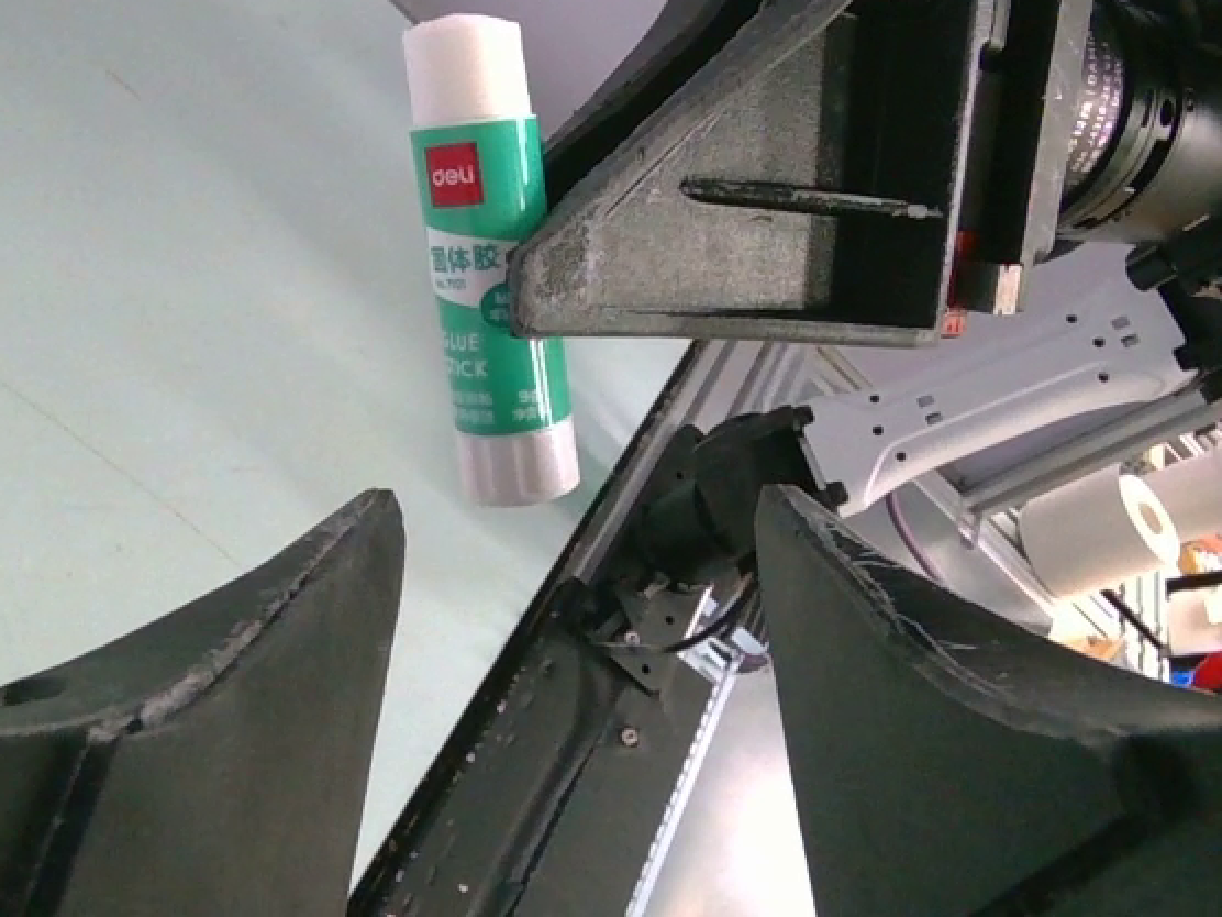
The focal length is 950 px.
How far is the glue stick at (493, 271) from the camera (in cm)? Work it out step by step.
Real span ≈ 7.6 cm
Edges: (459, 15), (525, 505)
Apparent span = √((525 - 459)² + (505 - 15)²) = 494 px
Depth = focal length × real span / apparent span = 950 × 7.6 / 494 = 14.6 cm
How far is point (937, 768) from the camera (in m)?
0.07
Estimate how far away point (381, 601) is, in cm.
13.1
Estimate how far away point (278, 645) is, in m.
0.09
